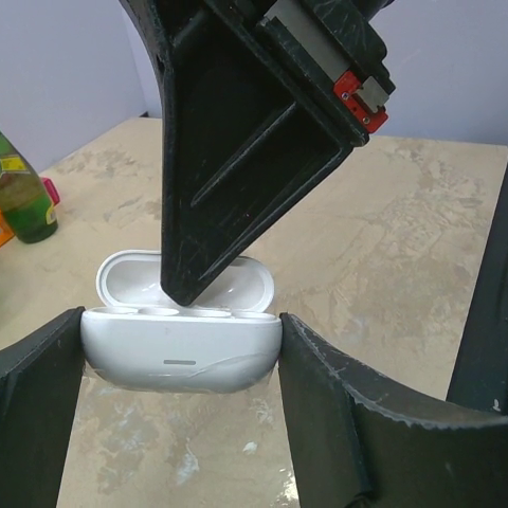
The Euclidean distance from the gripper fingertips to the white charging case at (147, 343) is 2.3 cm.
